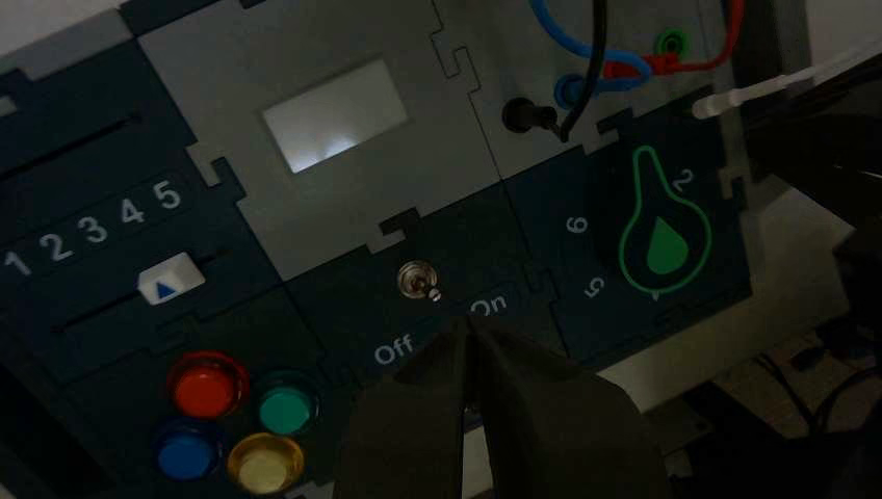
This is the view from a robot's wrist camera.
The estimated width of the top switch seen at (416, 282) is 1.7 centimeters.
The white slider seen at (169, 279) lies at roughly 15.8 centimeters from the camera.
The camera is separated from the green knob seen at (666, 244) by 17.8 centimeters.
